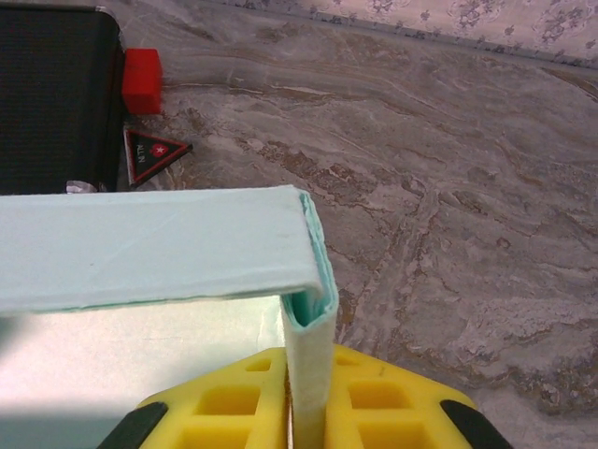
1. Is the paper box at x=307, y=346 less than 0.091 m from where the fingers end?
yes
